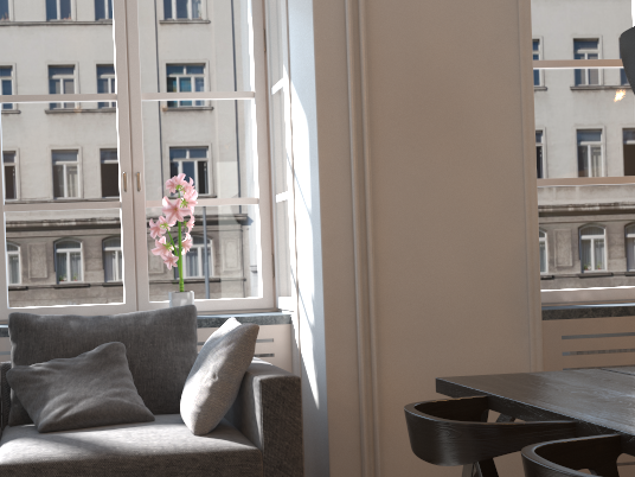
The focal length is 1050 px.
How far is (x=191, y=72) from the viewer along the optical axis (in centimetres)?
5827

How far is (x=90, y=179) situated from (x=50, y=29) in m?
8.81

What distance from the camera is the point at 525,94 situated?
457cm

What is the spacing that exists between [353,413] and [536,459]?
2389 millimetres

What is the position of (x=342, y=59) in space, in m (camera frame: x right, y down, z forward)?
(0.10, -0.74, 4.39)

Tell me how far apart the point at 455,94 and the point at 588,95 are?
1926 inches

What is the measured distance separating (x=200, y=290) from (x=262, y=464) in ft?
178

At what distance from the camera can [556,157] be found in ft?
169

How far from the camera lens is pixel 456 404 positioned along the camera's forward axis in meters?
2.88

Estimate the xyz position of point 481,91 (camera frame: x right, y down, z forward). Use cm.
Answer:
(68, -61, 454)

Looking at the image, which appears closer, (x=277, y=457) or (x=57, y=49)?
(x=277, y=457)

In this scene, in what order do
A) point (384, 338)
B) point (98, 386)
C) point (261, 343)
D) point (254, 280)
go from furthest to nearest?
point (254, 280)
point (261, 343)
point (384, 338)
point (98, 386)

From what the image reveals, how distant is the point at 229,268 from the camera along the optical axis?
57.6 m

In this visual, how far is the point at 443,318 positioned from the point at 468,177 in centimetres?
60

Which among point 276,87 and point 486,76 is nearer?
point 486,76

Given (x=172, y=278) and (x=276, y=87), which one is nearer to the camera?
(x=276, y=87)

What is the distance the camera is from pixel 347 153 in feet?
14.4

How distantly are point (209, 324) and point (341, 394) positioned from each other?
0.82 meters

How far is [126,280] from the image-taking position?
5.08 metres

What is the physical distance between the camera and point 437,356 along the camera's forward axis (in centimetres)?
446

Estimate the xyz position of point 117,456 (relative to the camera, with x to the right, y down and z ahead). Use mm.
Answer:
(-694, 758, 3580)

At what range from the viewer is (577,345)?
181 inches

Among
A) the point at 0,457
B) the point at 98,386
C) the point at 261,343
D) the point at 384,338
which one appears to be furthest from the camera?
the point at 261,343
